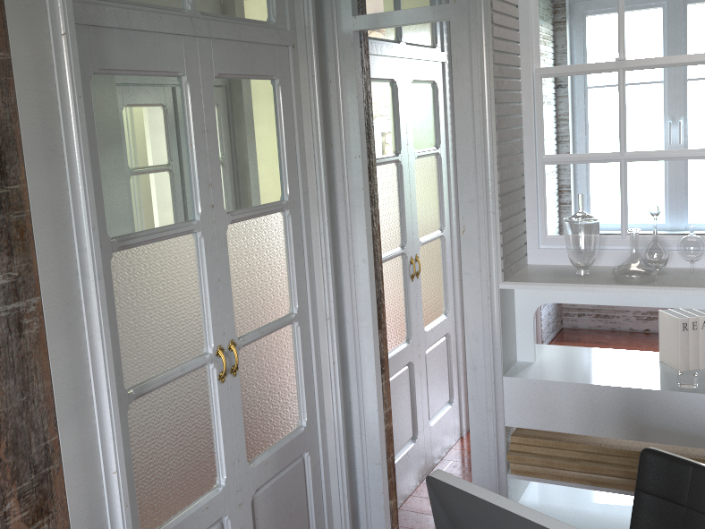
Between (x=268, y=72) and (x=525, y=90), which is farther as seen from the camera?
(x=525, y=90)

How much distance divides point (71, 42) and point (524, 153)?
5.81 feet

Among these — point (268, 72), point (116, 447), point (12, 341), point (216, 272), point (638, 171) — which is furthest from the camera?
point (638, 171)

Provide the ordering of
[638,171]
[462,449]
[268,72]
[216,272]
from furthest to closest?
[462,449]
[638,171]
[268,72]
[216,272]

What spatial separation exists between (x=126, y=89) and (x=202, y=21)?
38 cm

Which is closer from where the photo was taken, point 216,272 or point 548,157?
point 216,272

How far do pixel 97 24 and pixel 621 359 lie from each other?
7.06 feet

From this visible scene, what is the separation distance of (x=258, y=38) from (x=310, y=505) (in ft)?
5.66

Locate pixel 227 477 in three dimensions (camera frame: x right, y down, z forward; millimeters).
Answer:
(-396, 675, 2546)

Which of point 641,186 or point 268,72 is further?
point 641,186

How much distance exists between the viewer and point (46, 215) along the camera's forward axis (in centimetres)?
182

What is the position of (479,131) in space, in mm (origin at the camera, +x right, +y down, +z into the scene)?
(441, -461, 2719)

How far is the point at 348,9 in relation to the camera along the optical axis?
2875 mm

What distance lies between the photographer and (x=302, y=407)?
9.74 feet

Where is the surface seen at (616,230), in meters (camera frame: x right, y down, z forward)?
(0.99, -0.13, 2.94)

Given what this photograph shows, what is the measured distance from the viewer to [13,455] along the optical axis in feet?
5.79

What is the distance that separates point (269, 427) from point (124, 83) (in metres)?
1.29

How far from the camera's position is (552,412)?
111 inches

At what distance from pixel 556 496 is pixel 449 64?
7.48 feet

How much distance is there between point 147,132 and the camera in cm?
219

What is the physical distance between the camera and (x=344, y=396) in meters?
3.15

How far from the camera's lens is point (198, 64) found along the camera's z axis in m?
2.36

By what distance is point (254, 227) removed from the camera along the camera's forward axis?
2.67 m
